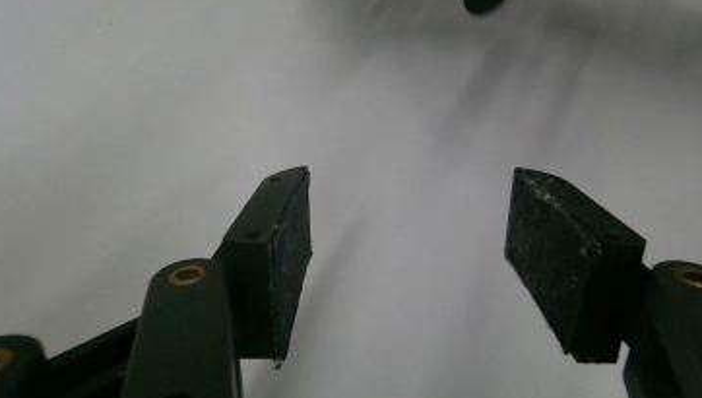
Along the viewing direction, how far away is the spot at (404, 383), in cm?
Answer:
14.5cm.
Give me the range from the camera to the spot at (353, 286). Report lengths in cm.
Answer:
15.6cm.
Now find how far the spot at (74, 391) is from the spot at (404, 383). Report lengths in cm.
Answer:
10.6cm.
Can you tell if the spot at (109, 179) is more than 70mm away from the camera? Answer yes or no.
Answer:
Yes.
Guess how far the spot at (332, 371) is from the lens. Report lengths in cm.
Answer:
14.2cm.
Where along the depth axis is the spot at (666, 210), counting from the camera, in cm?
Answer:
20.3cm.
